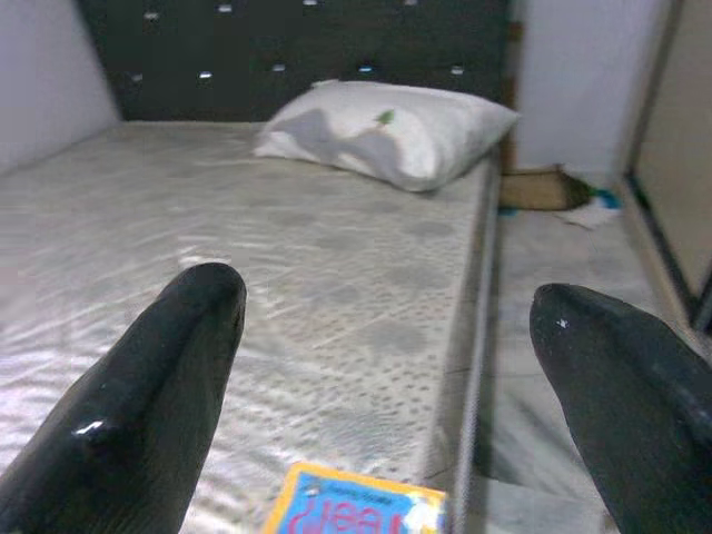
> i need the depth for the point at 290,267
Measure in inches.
31.2
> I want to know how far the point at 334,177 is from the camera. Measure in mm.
1089
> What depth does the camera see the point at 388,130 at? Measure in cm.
100.1
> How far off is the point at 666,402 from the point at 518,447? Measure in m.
0.958
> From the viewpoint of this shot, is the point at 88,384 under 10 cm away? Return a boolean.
True
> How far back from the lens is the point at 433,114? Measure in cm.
101.4
